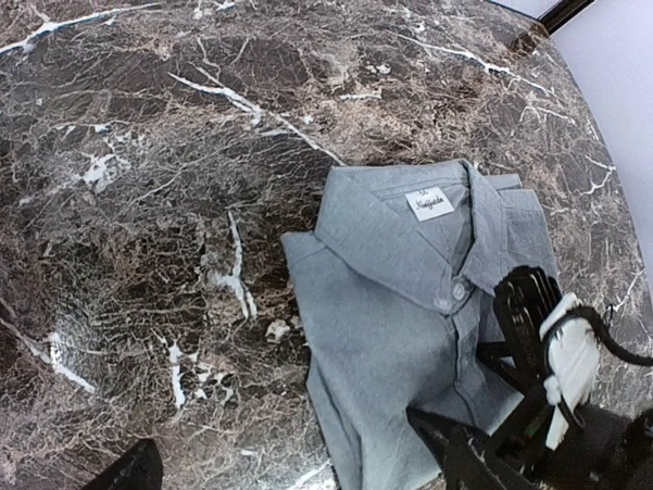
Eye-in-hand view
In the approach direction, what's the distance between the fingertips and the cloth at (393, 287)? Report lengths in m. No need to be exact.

About 0.15 m

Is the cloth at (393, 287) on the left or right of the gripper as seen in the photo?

Right

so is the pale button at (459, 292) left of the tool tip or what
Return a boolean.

False

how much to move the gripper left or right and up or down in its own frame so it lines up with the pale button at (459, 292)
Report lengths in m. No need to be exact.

Right by 0.11 m; down by 0.03 m

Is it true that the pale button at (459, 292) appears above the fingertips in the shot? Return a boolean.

True

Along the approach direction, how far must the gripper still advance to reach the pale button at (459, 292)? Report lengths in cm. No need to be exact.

About 15 cm

